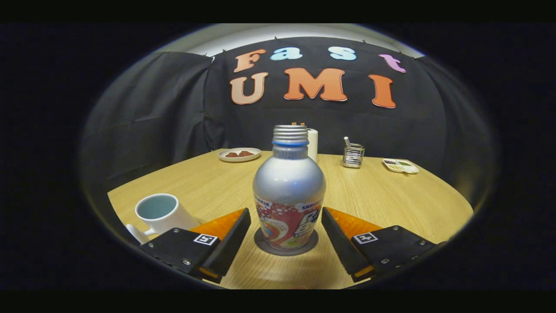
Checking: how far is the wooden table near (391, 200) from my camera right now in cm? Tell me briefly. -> 25.7 cm, roughly.
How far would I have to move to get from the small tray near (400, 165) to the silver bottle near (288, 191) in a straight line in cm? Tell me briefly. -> Somewhere around 59.9 cm.
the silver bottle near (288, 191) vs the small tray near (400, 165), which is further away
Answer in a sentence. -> The small tray is the farther one.
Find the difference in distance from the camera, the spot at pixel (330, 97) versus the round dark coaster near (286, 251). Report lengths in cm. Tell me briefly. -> Roughly 54.0 cm farther from the camera.
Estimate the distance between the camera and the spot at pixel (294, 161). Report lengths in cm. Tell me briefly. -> Approximately 11.9 cm.
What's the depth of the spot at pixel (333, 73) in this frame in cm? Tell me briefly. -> 64.2 cm, roughly.
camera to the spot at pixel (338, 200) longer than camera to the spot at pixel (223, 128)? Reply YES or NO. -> NO
